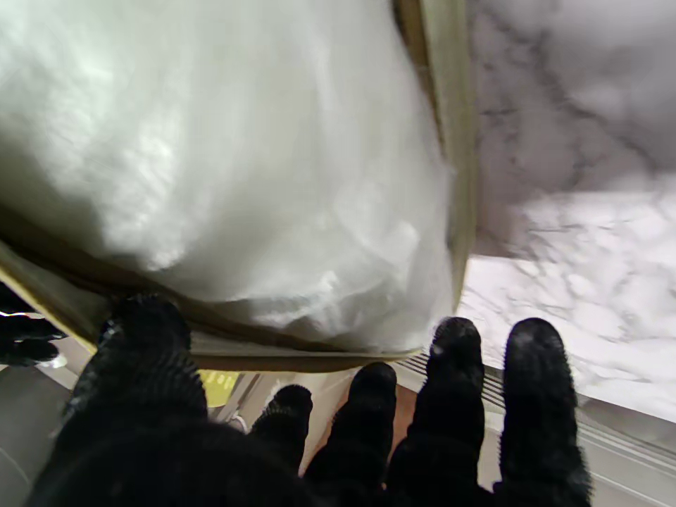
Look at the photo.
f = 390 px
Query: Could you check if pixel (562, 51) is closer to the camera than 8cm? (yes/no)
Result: no
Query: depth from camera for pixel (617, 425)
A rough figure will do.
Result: approx. 41cm
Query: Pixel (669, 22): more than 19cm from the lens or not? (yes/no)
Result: no
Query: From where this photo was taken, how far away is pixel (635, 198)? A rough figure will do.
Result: approx. 16cm
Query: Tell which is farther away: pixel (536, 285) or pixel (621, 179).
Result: pixel (536, 285)
